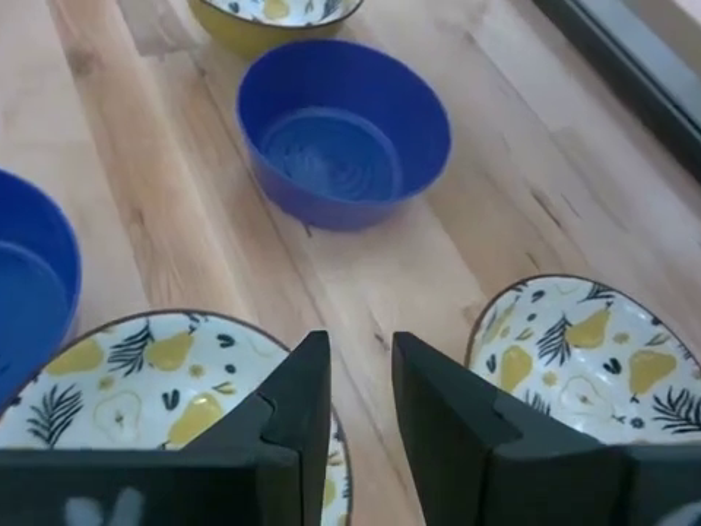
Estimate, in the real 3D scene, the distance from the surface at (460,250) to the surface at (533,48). roughly 226 millimeters
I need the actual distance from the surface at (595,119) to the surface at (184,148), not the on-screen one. roughly 308 millimeters
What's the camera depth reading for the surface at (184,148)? roughly 270 millimeters
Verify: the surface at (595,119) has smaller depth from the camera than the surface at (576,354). no
